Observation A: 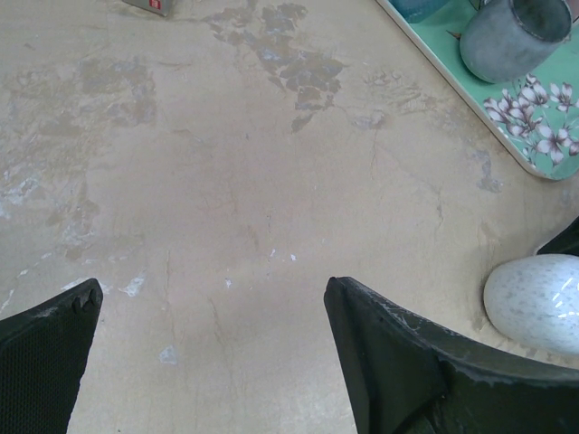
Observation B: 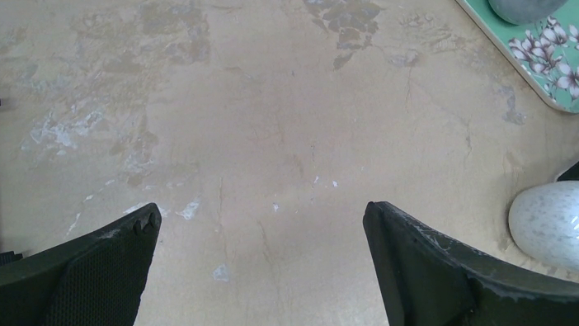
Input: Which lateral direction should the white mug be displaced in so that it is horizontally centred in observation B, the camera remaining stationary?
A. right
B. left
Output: B. left
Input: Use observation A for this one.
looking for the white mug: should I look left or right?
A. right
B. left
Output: A. right
